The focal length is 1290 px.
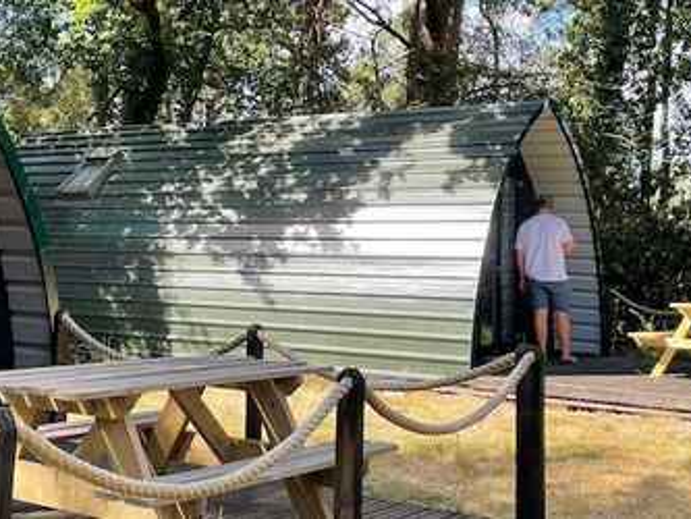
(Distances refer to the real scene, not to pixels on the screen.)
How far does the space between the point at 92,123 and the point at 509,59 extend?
7755 millimetres

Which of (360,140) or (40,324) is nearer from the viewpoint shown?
(40,324)

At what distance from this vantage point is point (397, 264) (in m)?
11.2

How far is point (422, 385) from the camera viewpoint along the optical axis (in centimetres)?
580

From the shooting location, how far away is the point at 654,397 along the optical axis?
32.2 ft

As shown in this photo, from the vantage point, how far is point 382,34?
23.2 m

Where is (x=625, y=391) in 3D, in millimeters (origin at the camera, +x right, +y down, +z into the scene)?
(2128, 1003, 9969)

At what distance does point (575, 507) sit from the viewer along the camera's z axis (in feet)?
22.1

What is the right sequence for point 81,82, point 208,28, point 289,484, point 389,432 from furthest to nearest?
point 81,82 → point 208,28 → point 389,432 → point 289,484

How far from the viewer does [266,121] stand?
13374mm

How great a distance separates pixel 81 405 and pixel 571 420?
5686 millimetres

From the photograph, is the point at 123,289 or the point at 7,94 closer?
the point at 123,289

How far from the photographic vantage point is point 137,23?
17.4 metres

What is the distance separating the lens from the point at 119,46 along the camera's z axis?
57.1ft

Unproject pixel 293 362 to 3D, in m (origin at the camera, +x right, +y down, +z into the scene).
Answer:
(-0.24, 0.47, 5.85)

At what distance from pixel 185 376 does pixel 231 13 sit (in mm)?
14158

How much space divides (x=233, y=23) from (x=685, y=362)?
889cm

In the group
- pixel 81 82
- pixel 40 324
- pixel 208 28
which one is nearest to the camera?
pixel 40 324

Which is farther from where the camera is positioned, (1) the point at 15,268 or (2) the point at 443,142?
(2) the point at 443,142

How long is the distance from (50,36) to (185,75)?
2008 mm

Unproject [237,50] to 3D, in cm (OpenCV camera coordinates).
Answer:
(-167, -322, 1992)

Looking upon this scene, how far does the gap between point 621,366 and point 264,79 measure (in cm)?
972

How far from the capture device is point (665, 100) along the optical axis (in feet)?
63.4
